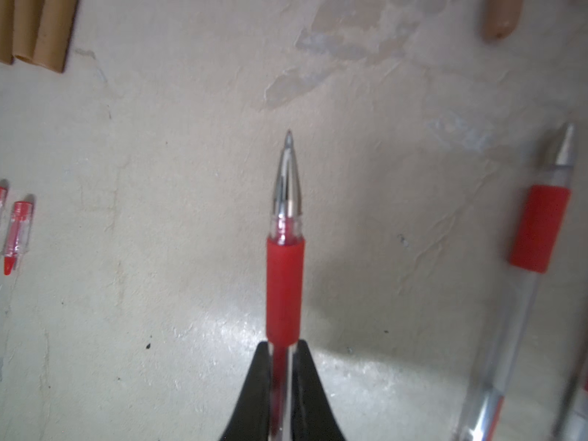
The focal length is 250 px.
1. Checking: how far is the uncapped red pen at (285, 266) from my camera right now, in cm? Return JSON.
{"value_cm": 8.0}
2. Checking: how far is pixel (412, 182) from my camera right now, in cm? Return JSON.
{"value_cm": 11.0}
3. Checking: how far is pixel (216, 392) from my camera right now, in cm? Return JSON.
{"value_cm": 13.6}
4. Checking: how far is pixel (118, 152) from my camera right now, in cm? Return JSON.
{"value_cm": 14.2}
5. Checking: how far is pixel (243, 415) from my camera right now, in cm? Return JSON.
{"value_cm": 6.2}
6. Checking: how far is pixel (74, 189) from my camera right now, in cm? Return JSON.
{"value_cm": 15.1}
